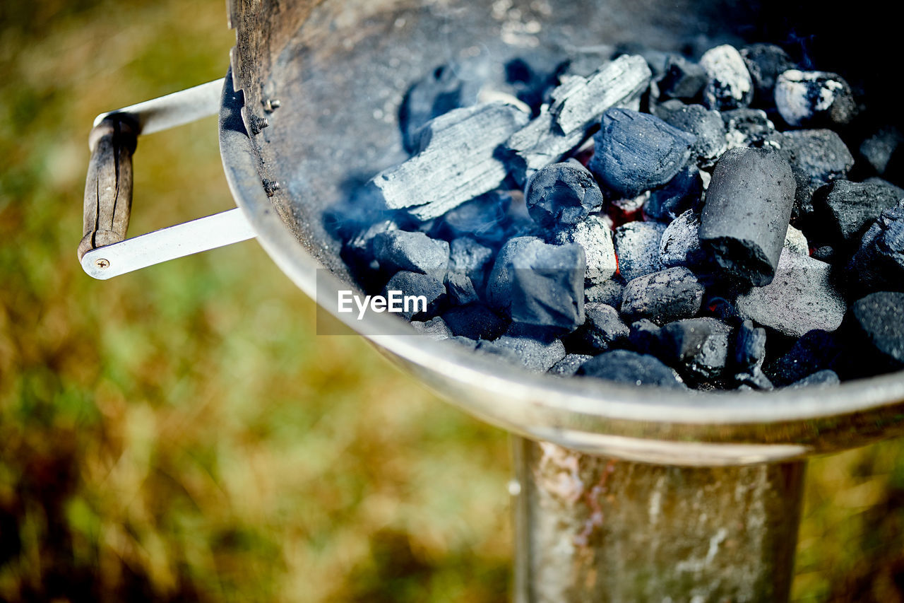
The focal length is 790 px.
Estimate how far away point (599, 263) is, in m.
0.38
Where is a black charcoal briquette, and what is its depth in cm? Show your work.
Location: (748, 213)
Edge pixels: (741, 279), (754, 148)
Size in pixels = sqrt((754 - 741)^2 + (279 - 148)^2) = 132 px
Real size: about 5.8 cm
Depth = focal length * real size / size in pixels = 790 * 5.8 / 132 = 34.7 cm
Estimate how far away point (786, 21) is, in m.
0.47
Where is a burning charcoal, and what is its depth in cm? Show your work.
Location: (452, 160)
Edge pixels: (389, 207), (519, 109)
Size in pixels = sqrt((519 - 389)^2 + (207 - 109)^2) = 163 px
Real size: about 8.7 cm
Depth = focal length * real size / size in pixels = 790 * 8.7 / 163 = 42.2 cm
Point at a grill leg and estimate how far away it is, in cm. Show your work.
Location: (651, 529)
Edge pixels: (515, 523), (794, 534)
Size in pixels = sqrt((794 - 515)^2 + (534 - 523)^2) = 279 px
Real size: about 14.8 cm
Depth = focal length * real size / size in pixels = 790 * 14.8 / 279 = 41.9 cm
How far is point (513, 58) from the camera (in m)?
0.51
